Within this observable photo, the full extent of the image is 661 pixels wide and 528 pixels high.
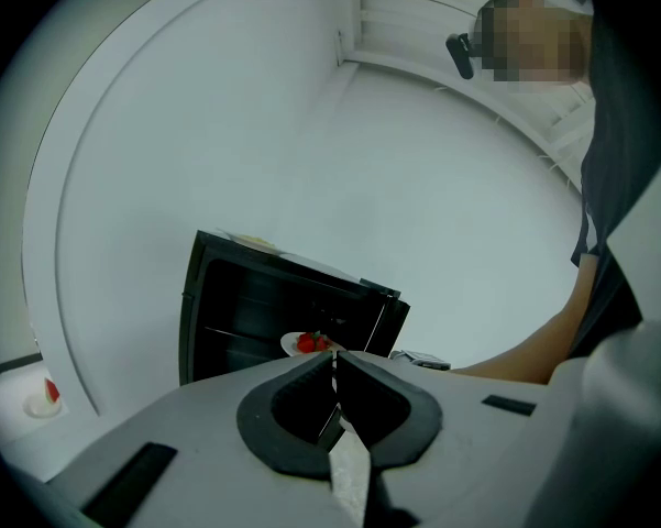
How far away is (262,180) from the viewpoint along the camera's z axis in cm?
83.6

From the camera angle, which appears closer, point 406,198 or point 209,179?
point 209,179

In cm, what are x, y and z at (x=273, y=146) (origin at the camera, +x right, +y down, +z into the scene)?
(-32.4, -66.6, 81.0)

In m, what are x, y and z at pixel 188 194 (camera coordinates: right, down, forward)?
(-0.507, -0.254, 0.467)

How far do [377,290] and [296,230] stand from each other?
0.754 metres

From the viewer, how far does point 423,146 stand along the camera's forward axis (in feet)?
2.957

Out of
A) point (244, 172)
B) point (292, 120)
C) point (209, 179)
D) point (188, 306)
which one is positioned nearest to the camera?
point (188, 306)

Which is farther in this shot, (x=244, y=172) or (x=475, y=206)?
(x=475, y=206)

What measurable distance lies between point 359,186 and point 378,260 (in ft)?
1.508

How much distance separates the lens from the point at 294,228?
0.971m

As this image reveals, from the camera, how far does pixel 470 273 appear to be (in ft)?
2.857

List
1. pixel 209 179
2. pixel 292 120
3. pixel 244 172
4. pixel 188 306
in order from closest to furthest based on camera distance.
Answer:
pixel 188 306
pixel 209 179
pixel 244 172
pixel 292 120

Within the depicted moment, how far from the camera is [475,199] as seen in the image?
2.843ft

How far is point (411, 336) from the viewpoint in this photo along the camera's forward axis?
90.7 centimetres

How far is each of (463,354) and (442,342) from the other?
228 mm

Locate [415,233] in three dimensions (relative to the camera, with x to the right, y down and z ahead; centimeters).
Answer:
(49.9, -18.2, 91.1)

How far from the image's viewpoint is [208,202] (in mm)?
560

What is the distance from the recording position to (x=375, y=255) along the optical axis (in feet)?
3.076

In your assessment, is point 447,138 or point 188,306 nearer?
point 188,306

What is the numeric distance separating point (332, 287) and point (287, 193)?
2.806ft

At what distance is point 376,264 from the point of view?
36.88 inches

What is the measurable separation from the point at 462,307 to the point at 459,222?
54.2cm

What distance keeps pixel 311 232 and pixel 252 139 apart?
1.896 ft
